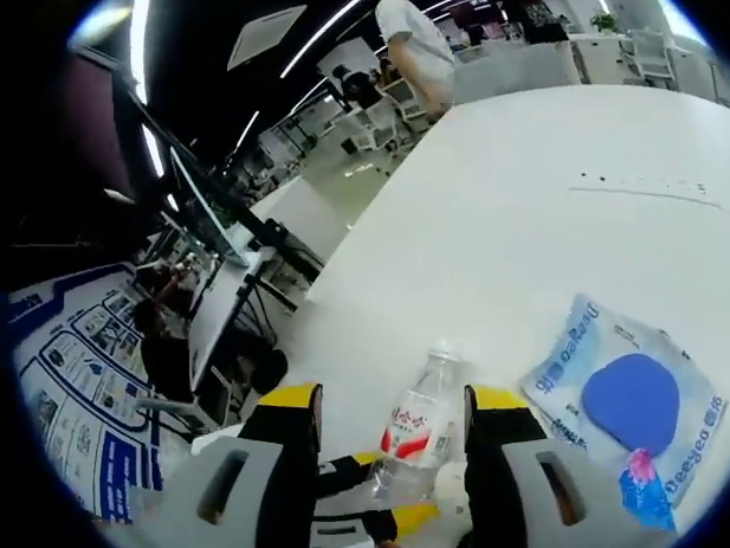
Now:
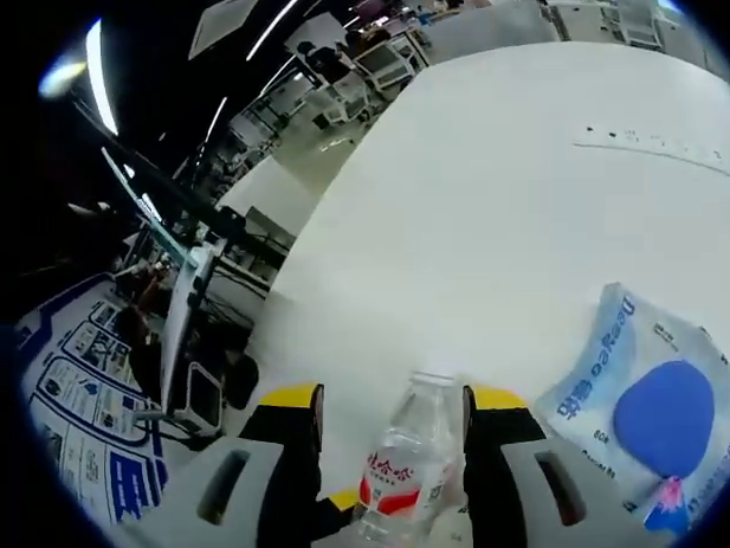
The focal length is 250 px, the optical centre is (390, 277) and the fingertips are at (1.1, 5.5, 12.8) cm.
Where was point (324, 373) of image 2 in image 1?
[345, 365]
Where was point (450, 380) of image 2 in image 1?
[457, 358]
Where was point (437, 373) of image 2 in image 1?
[448, 351]
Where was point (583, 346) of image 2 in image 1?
[556, 340]
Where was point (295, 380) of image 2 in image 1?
[322, 370]
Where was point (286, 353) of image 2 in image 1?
[314, 348]
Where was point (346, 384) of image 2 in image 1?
[363, 373]
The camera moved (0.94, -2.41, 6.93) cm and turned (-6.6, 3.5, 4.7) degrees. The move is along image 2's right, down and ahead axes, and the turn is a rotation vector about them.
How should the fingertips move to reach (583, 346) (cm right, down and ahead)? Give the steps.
Match in image 1: (556, 340)
Lens distortion: too large to triangulate
Estimated depth ≈ 13.4 cm
Right of the camera ≈ 13.8 cm
Down from the camera ≈ 4.9 cm
Offset = (right, down, depth) − fingertips = (13.8, 4.9, 13.4) − (1.1, 5.5, 12.8) = (12.7, -0.6, 0.6) cm
Between the fingers? no
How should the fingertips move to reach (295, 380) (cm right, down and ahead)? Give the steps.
Match in image 1: (322, 370)
Lens distortion: too large to triangulate
Estimated depth ≈ 28.0 cm
Right of the camera ≈ -12.1 cm
Down from the camera ≈ 13.1 cm
Offset = (right, down, depth) − fingertips = (-12.1, 13.1, 28.0) − (1.1, 5.5, 12.8) = (-13.2, 7.6, 15.2) cm
Between the fingers? no
